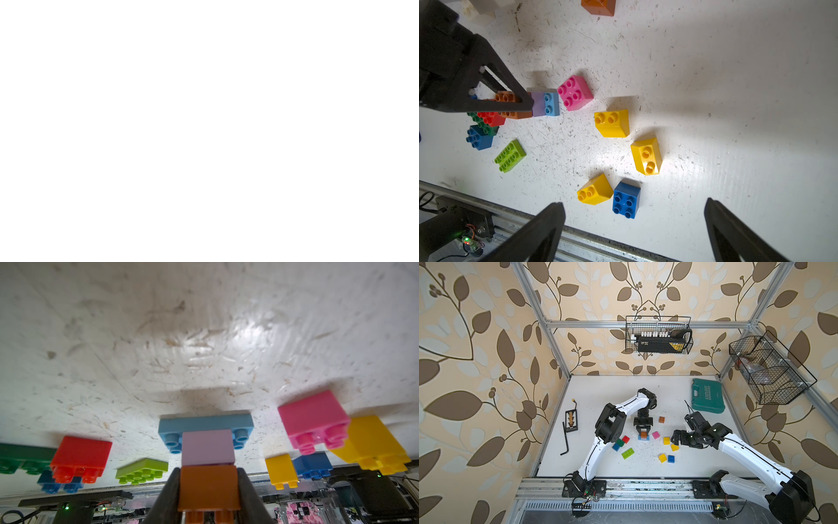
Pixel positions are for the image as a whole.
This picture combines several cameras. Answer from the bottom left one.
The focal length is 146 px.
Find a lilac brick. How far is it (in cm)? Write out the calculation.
Position in the image: (208, 448)
Endpoints: (182, 449), (233, 446)
Apparent size = sqrt((233 - 182)^2 + (449 - 446)^2) = 51 px
Real size ≈ 3.0 cm
Distance = focal length * real size / apparent size = 146 * 3.0 / 51 = 8.6 cm
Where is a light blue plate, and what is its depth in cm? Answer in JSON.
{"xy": [205, 422], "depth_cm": 9.6}
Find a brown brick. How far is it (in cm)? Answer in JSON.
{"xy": [208, 486], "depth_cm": 7.4}
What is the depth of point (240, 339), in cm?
5.6
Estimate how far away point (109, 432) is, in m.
0.107
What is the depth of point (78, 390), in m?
0.071
